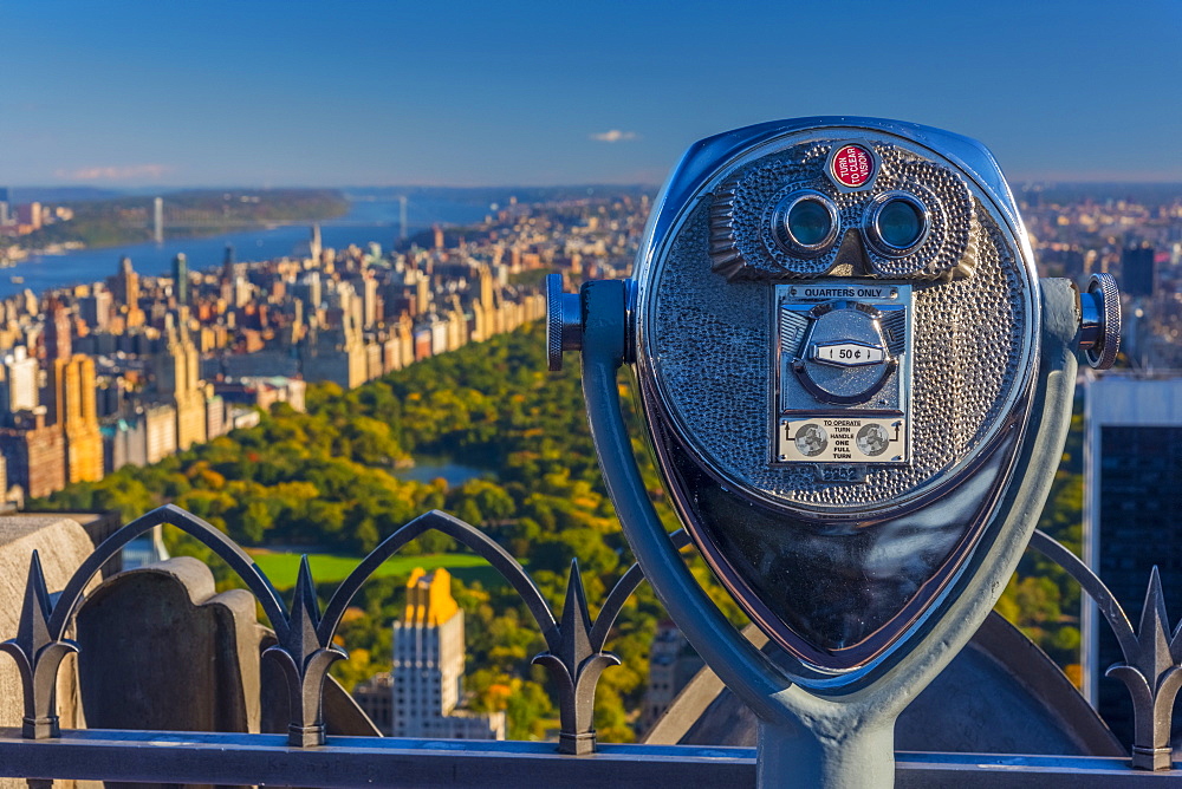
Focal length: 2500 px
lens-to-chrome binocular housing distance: 1.93 metres
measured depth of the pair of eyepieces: 1.94 metres
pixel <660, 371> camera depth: 1.96 metres
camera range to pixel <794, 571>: 1.98 metres
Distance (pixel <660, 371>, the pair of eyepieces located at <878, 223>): 0.21 metres
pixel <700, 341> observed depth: 1.96 metres
